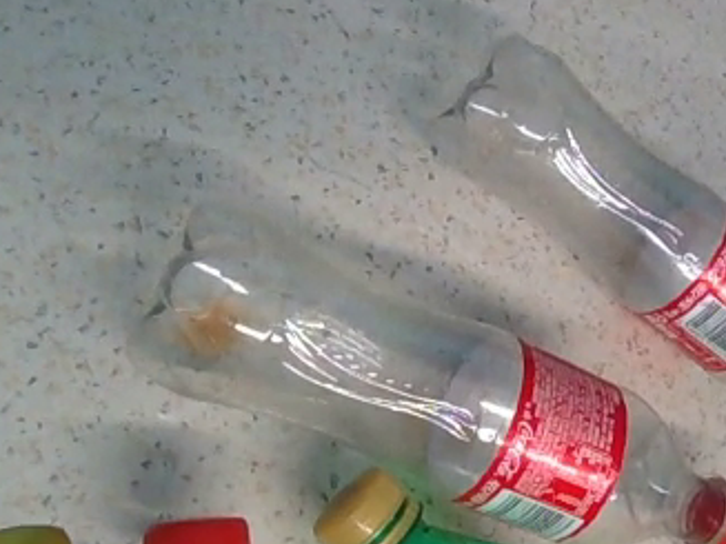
1. Of the spot at (83, 434) and the spot at (620, 234), which has the smaller depth?
The spot at (83, 434)
2. What's the distance between the spot at (185, 203) and the spot at (305, 334)?
7.7 cm
3. How far is the spot at (551, 158) beyond the spot at (305, 334) as seen from the camera?
4.9 cm
